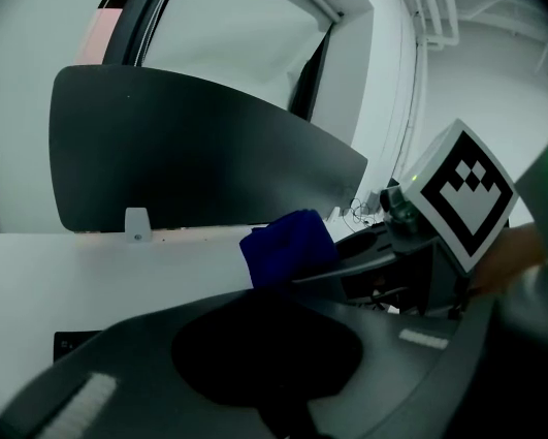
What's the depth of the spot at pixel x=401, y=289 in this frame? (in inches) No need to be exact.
~3 in

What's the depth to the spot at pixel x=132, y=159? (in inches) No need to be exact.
~6 in

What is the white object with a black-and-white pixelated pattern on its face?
It is a cube-like block with a square visual marker printed on it.

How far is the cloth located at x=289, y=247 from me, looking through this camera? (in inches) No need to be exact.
~5 in

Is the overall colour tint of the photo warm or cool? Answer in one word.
Cool

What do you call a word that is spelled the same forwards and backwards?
A palindrome

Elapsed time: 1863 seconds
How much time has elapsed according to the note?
1863 seconds

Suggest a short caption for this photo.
Gripper view of a white desk

